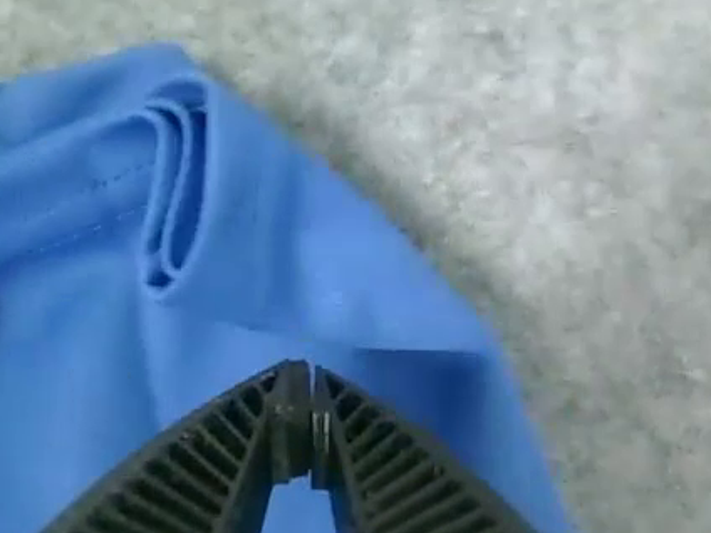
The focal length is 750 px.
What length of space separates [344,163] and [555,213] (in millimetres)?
50

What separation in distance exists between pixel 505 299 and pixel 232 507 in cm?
9.7

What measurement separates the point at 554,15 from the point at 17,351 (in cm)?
13.4

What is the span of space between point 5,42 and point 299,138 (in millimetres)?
63

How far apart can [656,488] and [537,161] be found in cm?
8.6

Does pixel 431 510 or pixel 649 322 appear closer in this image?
pixel 431 510

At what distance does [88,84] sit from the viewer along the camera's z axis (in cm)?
14.7

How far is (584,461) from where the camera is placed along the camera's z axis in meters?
0.184

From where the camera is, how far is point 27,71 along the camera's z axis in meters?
0.159

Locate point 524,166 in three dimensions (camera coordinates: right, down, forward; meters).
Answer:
(0.039, -0.023, 0.172)

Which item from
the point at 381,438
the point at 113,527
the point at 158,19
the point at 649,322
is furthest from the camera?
the point at 649,322

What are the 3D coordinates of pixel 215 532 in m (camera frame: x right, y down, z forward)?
(-0.017, 0.032, 0.092)

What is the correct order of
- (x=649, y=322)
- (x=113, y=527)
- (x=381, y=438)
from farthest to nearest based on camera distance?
(x=649, y=322)
(x=381, y=438)
(x=113, y=527)

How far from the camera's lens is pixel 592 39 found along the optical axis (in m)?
0.170

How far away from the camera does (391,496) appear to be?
0.098 metres

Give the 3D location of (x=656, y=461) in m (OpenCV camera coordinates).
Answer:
(0.074, 0.048, 0.186)

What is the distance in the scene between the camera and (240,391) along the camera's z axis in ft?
0.393

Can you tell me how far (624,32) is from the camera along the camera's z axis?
0.171 m

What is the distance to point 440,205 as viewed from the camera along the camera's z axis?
0.563 feet

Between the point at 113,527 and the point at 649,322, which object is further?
the point at 649,322

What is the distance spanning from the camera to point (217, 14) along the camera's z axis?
0.161m

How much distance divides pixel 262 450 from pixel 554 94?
0.348ft

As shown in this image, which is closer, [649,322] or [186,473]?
[186,473]
